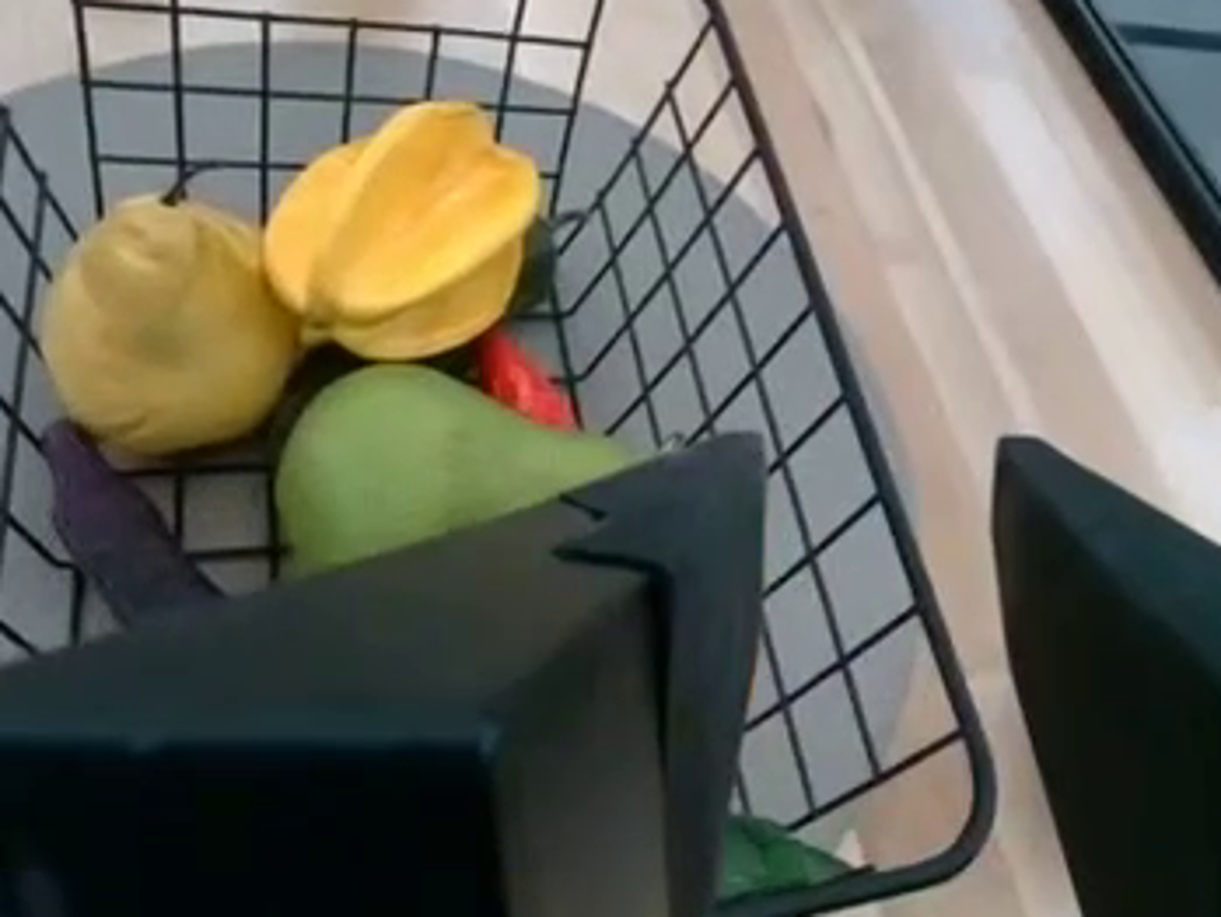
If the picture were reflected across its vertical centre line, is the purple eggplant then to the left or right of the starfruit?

right

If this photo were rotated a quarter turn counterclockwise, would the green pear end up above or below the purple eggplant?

above

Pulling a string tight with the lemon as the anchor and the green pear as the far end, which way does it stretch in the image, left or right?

right

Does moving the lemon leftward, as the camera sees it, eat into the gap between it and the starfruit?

no

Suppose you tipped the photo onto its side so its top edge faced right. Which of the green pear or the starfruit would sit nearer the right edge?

the starfruit

